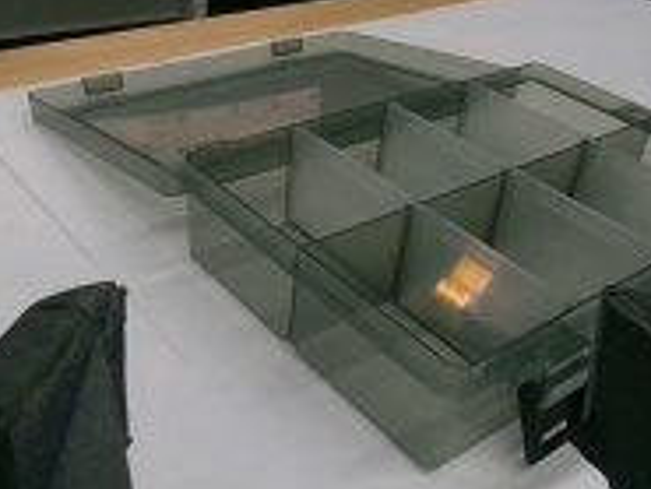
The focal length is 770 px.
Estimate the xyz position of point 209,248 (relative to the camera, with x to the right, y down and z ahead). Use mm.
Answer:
(-42, 1, 271)

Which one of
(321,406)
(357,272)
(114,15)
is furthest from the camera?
(114,15)

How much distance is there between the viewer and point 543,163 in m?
0.29

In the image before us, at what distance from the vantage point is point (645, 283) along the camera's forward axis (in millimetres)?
236

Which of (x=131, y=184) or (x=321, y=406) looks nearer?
(x=321, y=406)

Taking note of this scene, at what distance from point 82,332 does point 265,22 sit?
0.51 metres

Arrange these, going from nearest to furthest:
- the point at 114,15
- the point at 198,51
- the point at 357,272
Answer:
the point at 357,272 → the point at 198,51 → the point at 114,15

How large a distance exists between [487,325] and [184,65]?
25.6 centimetres

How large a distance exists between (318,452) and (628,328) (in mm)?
134

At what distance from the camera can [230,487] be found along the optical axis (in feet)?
0.65

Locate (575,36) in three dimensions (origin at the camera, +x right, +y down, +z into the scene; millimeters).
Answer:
(170, -142, 547)

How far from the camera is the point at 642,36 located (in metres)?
0.56

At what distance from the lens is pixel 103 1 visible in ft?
5.58

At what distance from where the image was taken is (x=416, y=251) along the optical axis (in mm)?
255

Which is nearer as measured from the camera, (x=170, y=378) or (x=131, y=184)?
(x=170, y=378)

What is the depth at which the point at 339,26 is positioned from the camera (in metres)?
0.53

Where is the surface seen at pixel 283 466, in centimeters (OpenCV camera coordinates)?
(-1.2, 6.1, 20.7)

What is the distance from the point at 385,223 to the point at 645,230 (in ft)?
0.37

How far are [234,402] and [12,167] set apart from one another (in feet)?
0.56

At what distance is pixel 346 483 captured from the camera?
204 mm

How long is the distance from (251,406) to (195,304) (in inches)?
2.04

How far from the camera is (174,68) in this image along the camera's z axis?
1.373 ft
